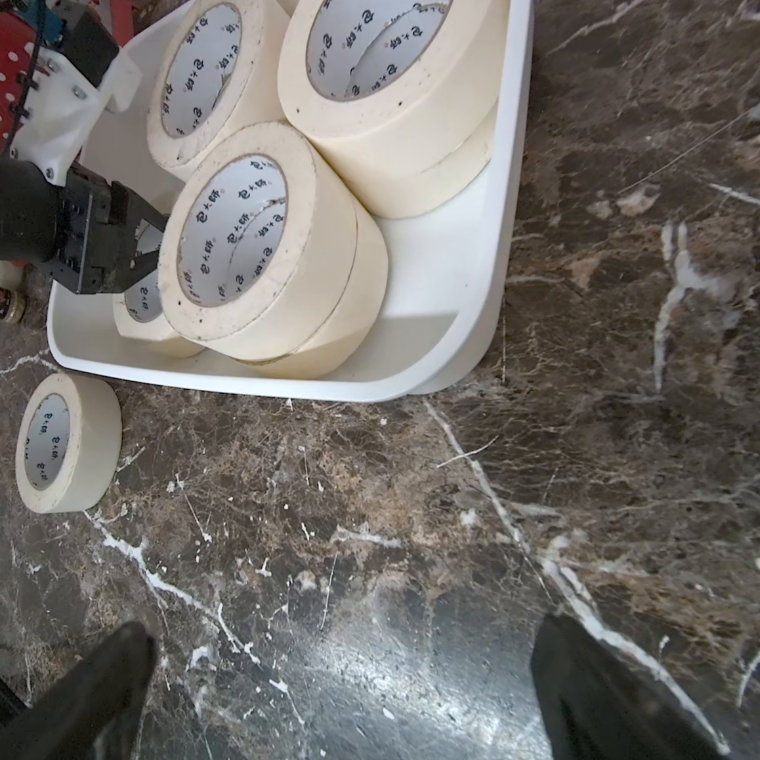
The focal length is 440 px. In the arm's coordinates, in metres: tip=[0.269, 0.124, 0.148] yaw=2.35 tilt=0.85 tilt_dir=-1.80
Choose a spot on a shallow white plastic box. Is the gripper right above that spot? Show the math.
Shallow white plastic box: at (460, 236)
Where the gripper would land: (502, 566)
Gap right in the picture ~ -0.009 m
Gap up in the picture ~ 0.163 m
Picture right, in the arm's axes = (cos(yaw), sin(yaw)) = (cos(2.35), sin(2.35)) = (-0.703, 0.711)
Picture up, in the arm's axes = (-sin(yaw), cos(yaw)) = (-0.711, -0.703)
Move = gap right * picture right + gap up * picture up = -0.009 * (-0.703, 0.711) + 0.163 * (-0.711, -0.703) = (-0.110, -0.121) m
Target = tip + move = (0.269, 0.124) + (-0.110, -0.121) = (0.159, 0.003) m
Distance to move = sqrt((-0.110)**2 + (-0.121)**2) = 0.164 m
Lined up (within 0.02 m)? 0.164 >= 0.02, so no
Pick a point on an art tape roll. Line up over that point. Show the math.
Art tape roll: at (83, 414)
Where the gripper would land: (502, 566)
Gap right in the picture ~ -0.328 m
Gap up in the picture ~ 0.093 m
Picture right, in the arm's axes = (cos(yaw), sin(yaw)) = (cos(2.35), sin(2.35)) = (-0.703, 0.711)
Picture up, in the arm's axes = (-sin(yaw), cos(yaw)) = (-0.711, -0.703)
Move = gap right * picture right + gap up * picture up = -0.328 * (-0.703, 0.711) + 0.093 * (-0.711, -0.703) = (0.164, -0.299) m
Target = tip + move = (0.269, 0.124) + (0.164, -0.299) = (0.433, -0.175) m
Distance to move = sqrt(0.164**2 + (-0.299)**2) = 0.341 m
Lined up before moving (within 0.02 m)? 0.341 >= 0.02, so no
